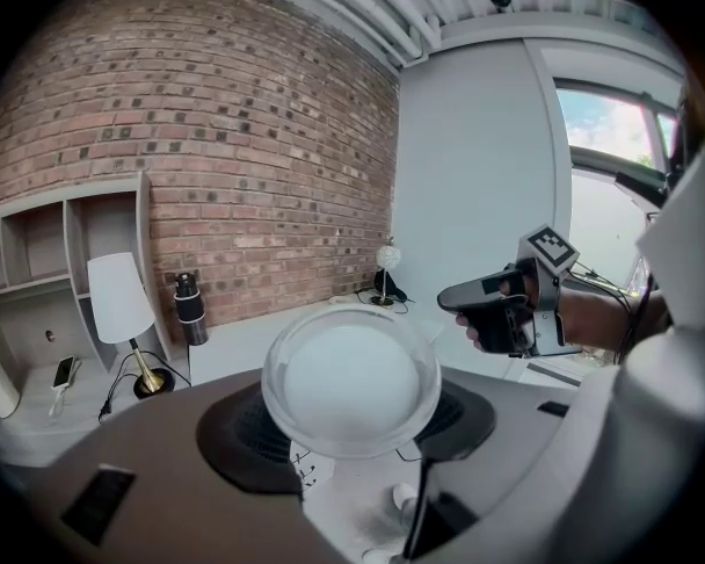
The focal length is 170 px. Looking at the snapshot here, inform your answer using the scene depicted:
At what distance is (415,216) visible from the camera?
1156mm

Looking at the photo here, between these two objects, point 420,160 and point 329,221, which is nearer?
point 329,221

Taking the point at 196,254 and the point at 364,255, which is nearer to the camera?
the point at 196,254

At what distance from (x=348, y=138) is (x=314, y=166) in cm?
30.2

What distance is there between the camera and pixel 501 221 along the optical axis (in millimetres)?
824

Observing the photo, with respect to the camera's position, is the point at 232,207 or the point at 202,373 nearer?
the point at 202,373

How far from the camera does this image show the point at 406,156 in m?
1.098

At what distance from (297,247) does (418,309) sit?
0.755m

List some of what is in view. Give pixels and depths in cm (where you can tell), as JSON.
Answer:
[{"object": "cup", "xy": [351, 381]}, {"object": "brick wall", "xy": [211, 160], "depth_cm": 43.5}]

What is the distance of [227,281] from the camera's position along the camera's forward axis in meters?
0.602

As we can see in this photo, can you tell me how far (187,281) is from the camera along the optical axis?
424 mm

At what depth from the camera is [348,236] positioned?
3.295 feet

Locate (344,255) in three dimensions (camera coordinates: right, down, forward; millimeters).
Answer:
(-44, -155, 1024)

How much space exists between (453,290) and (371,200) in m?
1.021

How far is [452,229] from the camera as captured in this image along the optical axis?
1.017 metres

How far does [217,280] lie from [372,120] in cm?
126.4

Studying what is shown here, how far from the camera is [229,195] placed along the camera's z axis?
1.707ft

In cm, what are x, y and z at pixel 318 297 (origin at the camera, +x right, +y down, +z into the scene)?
(-19.1, 8.8, 96.0)
